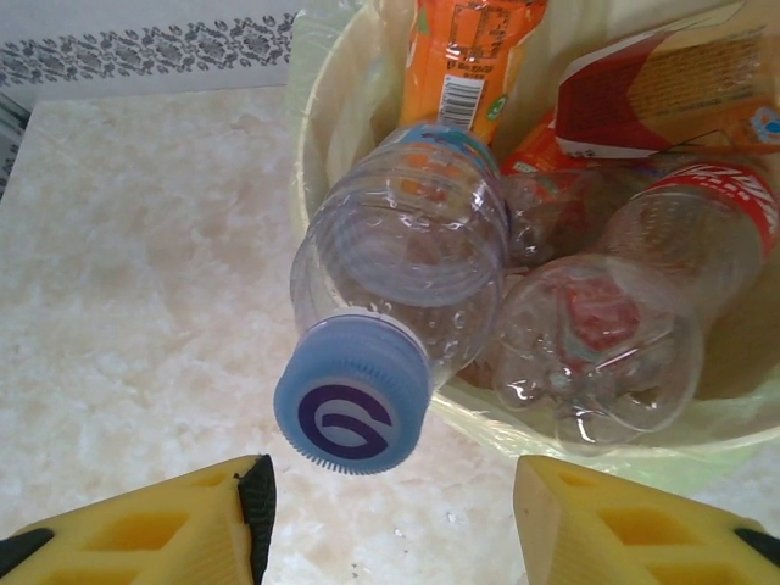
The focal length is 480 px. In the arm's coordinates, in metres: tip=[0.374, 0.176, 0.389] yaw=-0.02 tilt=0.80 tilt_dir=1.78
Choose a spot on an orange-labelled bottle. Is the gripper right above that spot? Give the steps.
Orange-labelled bottle: at (469, 55)
Spot straight below the gripper: (401, 477)
Gap right in the image ≈ 0.019 m
Gap up in the image ≈ 0.180 m
Image right, in the arm's axes = (cos(yaw), sin(yaw)) = (cos(-0.02), sin(-0.02)) = (1.000, -0.020)
Image up, in the arm's axes = (-sin(yaw), cos(yaw)) = (0.020, 1.000)
Move = gap right · image right + gap up · image up = 0.019 · (1.000, -0.020) + 0.180 · (0.020, 1.000) = (0.023, 0.180) m
Target = tip + move = (0.374, 0.176) + (0.023, 0.180) = (0.397, 0.356) m
Distance to move = √(0.023² + 0.180²) = 0.181 m
Lined up (within 0.02 m)? 0.181 ≥ 0.02, so no
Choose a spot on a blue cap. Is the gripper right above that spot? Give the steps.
Blue cap: at (354, 396)
Spot straight below the gripper: (401, 477)
Gap right in the image ≈ -0.006 m
Gap up in the image ≈ 0.015 m
Image right, in the arm's axes = (cos(yaw), sin(yaw)) = (cos(-0.02), sin(-0.02)) = (1.000, -0.020)
Image up, in the arm's axes = (-sin(yaw), cos(yaw)) = (0.020, 1.000)
Move = gap right · image right + gap up · image up = -0.006 · (1.000, -0.020) + 0.015 · (0.020, 1.000) = (-0.006, 0.015) m
Target = tip + move = (0.374, 0.176) + (-0.006, 0.015) = (0.368, 0.191) m
Distance to move = √((-0.006)² + 0.015²) = 0.016 m
Lined up (within 0.02 m)? 0.016 < 0.02, so yes
